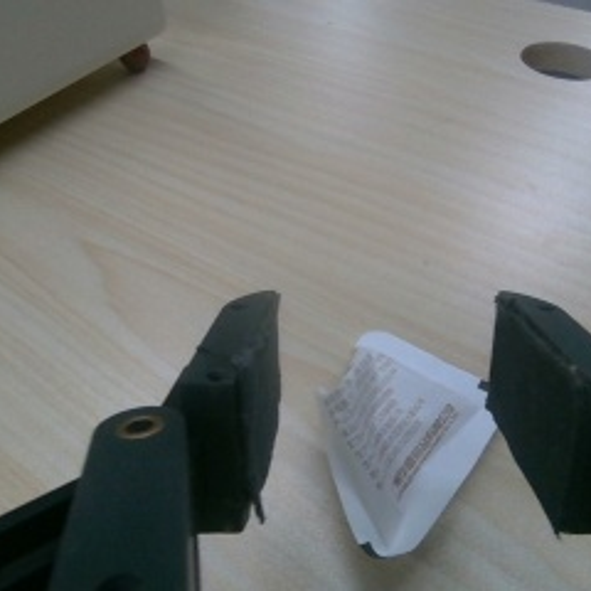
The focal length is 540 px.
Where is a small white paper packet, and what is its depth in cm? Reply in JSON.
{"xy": [407, 422], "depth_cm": 14.6}
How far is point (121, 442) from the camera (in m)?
0.064
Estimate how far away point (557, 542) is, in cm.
13.4
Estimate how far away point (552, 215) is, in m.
0.217
